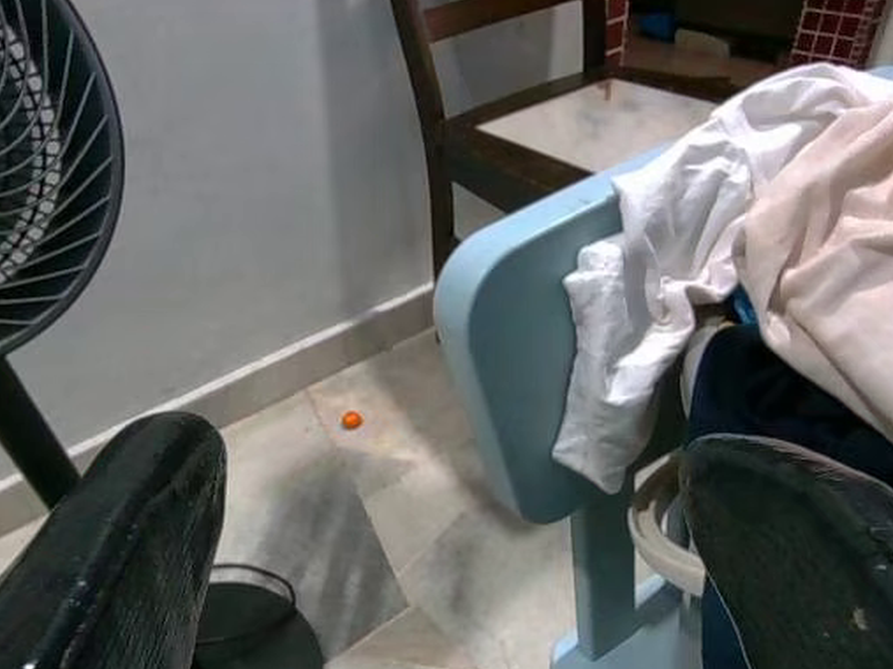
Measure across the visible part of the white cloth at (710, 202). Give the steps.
Real span ≈ 21.0 cm
Edges: (567, 403), (808, 65)
Span in the image = √((808 - 567)² + (403 - 65)²) = 415 px
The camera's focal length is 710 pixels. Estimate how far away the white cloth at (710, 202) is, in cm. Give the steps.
Depth = focal length × real span / span in the image = 710 × 21.0 / 415 = 35.9 cm
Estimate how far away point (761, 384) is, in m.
0.28
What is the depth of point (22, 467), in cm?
58.1
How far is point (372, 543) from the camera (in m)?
1.04
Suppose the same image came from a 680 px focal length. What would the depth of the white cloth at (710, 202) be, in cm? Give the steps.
Depth = focal length × real span / span in the image = 680 × 21.0 / 415 = 34.4 cm
